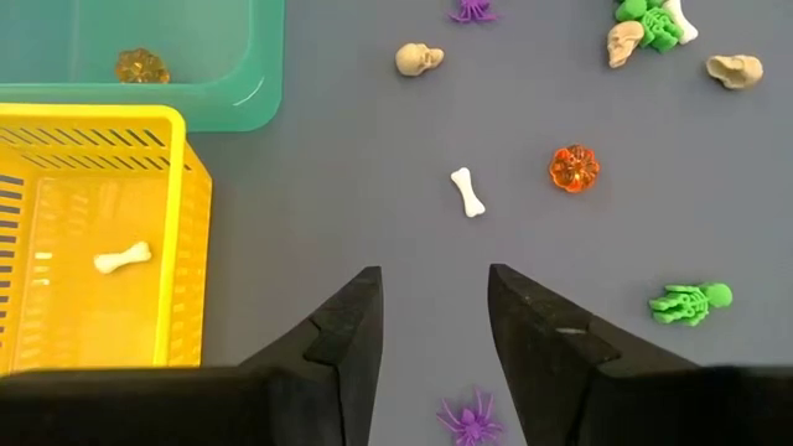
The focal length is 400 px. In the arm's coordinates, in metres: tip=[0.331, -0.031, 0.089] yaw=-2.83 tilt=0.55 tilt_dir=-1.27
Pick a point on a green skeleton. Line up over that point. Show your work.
Green skeleton: at (682, 307)
Going straight down, the gripper lands at: (414, 295)
Offset right in the picture: about 0.128 m
Offset up in the picture: about -0.007 m
Picture right, in the arm's axes = (cos(yaw), sin(yaw)) = (cos(-2.83), sin(-2.83)) = (-0.952, -0.307)
Picture up, in the arm's axes = (-sin(yaw), cos(yaw)) = (0.307, -0.952)
Move = offset right * picture right + offset up * picture up = 0.128 * (-0.952, -0.307) + (-0.007) * (0.307, -0.952) = (-0.124, -0.033) m
New position = tip + move = (0.331, -0.031) + (-0.124, -0.033) = (0.207, -0.064) m
Distance to move = sqrt((-0.124)^2 + (-0.033)^2) = 0.128 m
Lined up before the move (within 0.02 m)? 0.128 >= 0.02, so no
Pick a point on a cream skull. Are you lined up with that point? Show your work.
Cream skull: at (416, 57)
Going straight down, the gripper lands at: (414, 295)
Offset right in the picture: about 0.001 m
Offset up in the picture: about 0.118 m
Picture right, in the arm's axes = (cos(yaw), sin(yaw)) = (cos(-2.83), sin(-2.83)) = (-0.952, -0.307)
Picture up, in the arm's axes = (-sin(yaw), cos(yaw)) = (0.307, -0.952)
Move = offset right * picture right + offset up * picture up = 0.001 * (-0.952, -0.307) + 0.118 * (0.307, -0.952) = (0.035, -0.113) m
New position = tip + move = (0.331, -0.031) + (0.035, -0.113) = (0.366, -0.144) m
Distance to move = sqrt(0.035^2 + (-0.113)^2) = 0.118 m
Lined up (within 0.02 m)? 0.118 >= 0.02, so no
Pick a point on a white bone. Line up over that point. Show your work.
White bone: at (461, 177)
Going straight down, the gripper lands at: (414, 295)
Offset right in the picture: about 0.024 m
Offset up in the picture: about 0.058 m
Picture right, in the arm's axes = (cos(yaw), sin(yaw)) = (cos(-2.83), sin(-2.83)) = (-0.952, -0.307)
Picture up, in the arm's axes = (-sin(yaw), cos(yaw)) = (0.307, -0.952)
Move = offset right * picture right + offset up * picture up = 0.024 * (-0.952, -0.307) + 0.058 * (0.307, -0.952) = (-0.005, -0.063) m
New position = tip + move = (0.331, -0.031) + (-0.005, -0.063) = (0.326, -0.094) m
Distance to move = sqrt((-0.005)^2 + (-0.063)^2) = 0.063 m
Lined up before the move (within 0.02 m)? 0.063 >= 0.02, so no
